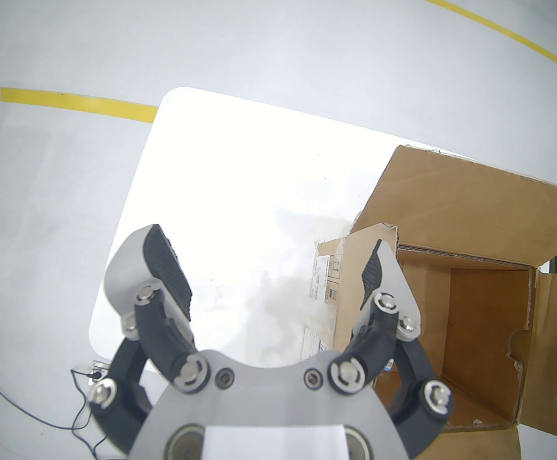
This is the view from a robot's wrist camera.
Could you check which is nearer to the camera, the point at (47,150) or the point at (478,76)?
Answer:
The point at (47,150)
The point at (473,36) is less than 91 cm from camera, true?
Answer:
No
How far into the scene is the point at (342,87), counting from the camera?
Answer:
115.9 cm
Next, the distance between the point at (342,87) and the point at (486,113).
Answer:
96.3 cm
